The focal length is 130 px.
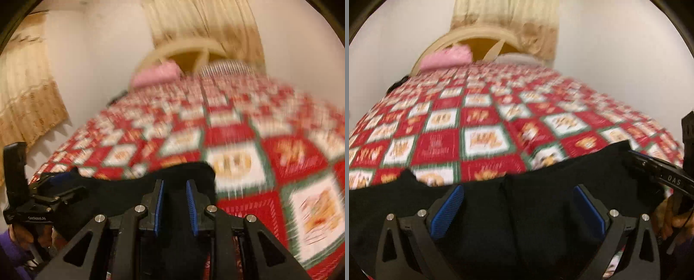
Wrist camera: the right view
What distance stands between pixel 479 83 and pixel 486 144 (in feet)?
1.38

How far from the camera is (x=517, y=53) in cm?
143.0

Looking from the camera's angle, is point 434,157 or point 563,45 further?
point 563,45

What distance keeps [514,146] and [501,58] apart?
1.47 metres

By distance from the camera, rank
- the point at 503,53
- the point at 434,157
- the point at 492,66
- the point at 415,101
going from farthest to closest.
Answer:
the point at 503,53 → the point at 492,66 → the point at 415,101 → the point at 434,157

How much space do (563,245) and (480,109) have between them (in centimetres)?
33.3

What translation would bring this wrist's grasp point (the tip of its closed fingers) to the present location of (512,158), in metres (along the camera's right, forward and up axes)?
(-0.008, 0.076, 0.018)

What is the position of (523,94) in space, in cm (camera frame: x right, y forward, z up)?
(2.0, 43.9, 18.7)

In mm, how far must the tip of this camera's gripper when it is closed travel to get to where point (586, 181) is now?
79

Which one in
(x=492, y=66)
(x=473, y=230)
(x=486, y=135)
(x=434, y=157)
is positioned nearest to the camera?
(x=473, y=230)

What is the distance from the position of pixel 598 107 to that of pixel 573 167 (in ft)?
1.39

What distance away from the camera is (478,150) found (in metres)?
0.21

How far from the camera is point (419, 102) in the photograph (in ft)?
1.15

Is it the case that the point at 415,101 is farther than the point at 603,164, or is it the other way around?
the point at 415,101

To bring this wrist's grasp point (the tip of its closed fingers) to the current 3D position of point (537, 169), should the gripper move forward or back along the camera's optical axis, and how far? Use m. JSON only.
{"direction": "forward", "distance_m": 0.030}

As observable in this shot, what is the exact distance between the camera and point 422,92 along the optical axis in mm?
452

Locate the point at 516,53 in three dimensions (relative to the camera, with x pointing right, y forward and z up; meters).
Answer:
(-0.015, 1.425, 1.244)

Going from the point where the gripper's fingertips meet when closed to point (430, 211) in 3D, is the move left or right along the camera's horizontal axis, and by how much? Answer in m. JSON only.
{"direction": "left", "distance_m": 0.059}

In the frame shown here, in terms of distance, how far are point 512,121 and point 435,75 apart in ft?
3.06

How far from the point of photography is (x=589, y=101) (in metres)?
0.50

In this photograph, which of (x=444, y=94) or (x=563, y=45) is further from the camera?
(x=563, y=45)

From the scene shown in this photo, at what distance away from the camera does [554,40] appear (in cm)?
138.7

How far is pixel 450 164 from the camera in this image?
0.18 meters

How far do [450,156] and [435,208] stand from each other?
0.14 m

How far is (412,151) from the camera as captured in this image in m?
0.19

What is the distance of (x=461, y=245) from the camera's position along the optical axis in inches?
3.29

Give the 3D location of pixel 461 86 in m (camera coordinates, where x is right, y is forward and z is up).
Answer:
(-0.228, 0.464, 0.247)
